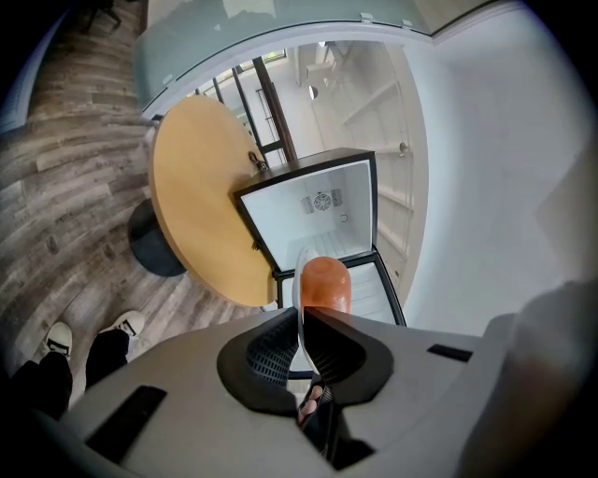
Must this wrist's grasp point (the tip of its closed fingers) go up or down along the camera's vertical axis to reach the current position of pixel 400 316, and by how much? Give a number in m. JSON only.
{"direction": "down", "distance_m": 0.214}

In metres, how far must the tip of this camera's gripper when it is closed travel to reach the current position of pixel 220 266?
0.309

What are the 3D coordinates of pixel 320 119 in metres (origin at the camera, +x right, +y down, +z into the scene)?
(0.565, -3.319, 3.257)

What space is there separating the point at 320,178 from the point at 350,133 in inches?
165.54

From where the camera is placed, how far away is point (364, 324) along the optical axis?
7.2 centimetres

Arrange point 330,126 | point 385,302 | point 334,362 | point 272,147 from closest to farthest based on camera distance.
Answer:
point 334,362 → point 385,302 → point 272,147 → point 330,126

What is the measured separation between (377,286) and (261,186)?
53.2 cm

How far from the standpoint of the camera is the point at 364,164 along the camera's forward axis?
14.99 inches

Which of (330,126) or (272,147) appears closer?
(272,147)

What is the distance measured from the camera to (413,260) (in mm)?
1737

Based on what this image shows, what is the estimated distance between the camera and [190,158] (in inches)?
10.98

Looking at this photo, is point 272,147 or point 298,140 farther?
point 298,140

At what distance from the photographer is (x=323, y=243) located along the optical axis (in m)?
0.689

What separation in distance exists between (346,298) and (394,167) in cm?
369.2

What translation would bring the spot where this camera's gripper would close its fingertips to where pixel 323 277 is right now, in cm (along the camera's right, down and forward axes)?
(1.3, -1.9, 0.8)

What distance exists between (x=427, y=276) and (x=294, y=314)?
8.646 feet

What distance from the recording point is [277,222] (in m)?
0.712

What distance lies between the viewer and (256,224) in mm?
482

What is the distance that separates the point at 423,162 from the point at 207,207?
1.998 metres

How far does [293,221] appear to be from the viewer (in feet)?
2.351

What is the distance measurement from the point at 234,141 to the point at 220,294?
63.5cm

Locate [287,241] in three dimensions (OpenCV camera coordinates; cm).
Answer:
(-7.0, 1.9, 77.7)

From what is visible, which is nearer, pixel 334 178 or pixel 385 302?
pixel 385 302

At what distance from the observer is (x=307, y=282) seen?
0.119m

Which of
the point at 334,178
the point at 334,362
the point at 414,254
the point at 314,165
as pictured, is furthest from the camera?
the point at 414,254

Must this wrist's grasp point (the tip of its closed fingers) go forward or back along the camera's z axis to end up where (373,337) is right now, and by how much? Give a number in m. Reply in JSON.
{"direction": "back", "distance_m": 0.051}

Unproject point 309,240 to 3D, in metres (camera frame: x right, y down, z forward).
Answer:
(0.052, 0.013, 0.735)
